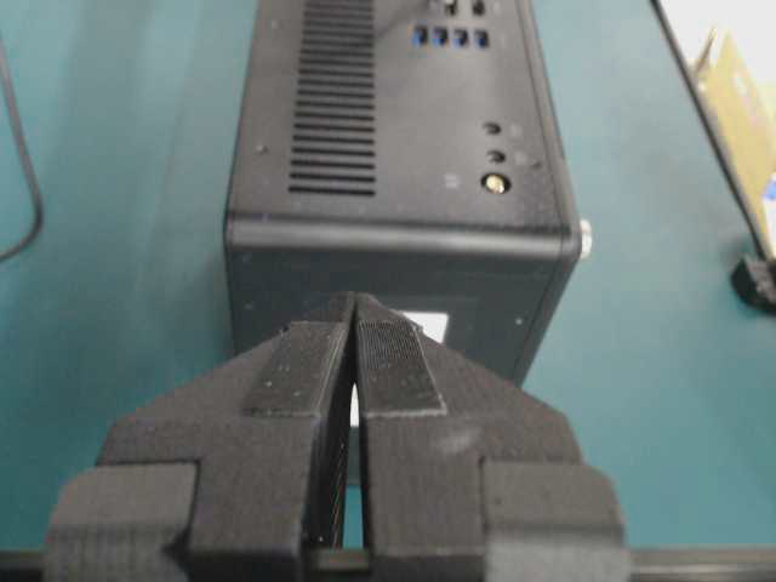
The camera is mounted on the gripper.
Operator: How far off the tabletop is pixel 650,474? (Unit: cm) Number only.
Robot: 0.0
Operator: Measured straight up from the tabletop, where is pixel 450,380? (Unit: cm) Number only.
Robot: 29.5
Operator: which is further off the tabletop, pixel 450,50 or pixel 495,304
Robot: pixel 450,50
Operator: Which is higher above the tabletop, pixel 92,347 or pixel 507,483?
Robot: pixel 507,483
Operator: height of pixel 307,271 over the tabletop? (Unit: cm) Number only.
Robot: 16.8
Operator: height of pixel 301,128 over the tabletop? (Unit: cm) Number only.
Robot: 18.7
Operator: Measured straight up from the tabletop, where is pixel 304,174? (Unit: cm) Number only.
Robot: 18.7
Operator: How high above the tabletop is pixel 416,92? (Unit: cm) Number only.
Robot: 18.7
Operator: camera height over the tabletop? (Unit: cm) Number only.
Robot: 36.9
